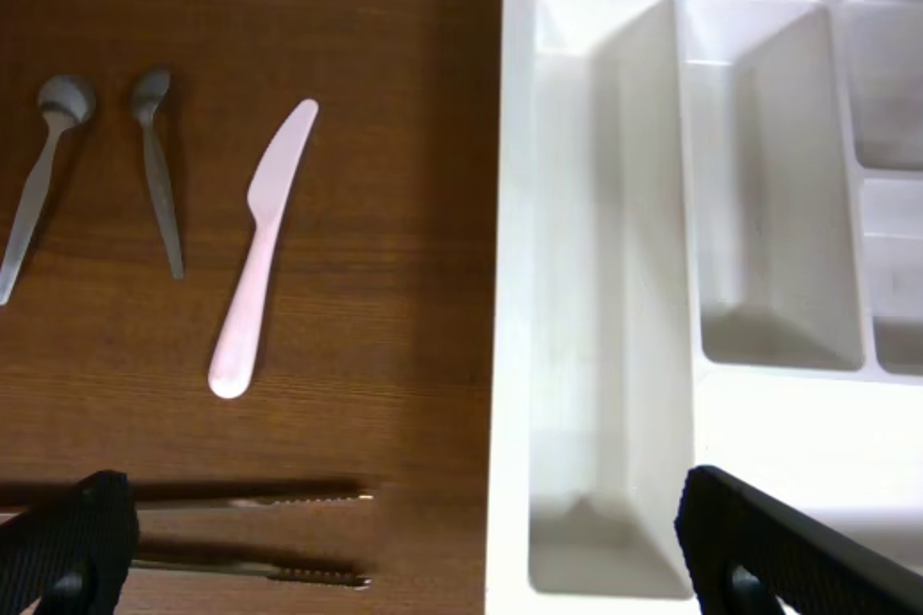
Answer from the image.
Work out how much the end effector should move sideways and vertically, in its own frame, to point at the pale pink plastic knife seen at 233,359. left 9.0 centimeters / down 8.9 centimeters
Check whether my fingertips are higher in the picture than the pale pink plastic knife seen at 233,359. no
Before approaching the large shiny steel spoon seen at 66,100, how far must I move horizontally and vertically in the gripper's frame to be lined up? left 19.4 centimeters / up 3.0 centimeters
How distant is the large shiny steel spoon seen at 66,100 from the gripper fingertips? approx. 33.2 centimeters
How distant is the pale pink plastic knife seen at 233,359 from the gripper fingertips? approx. 22.2 centimeters
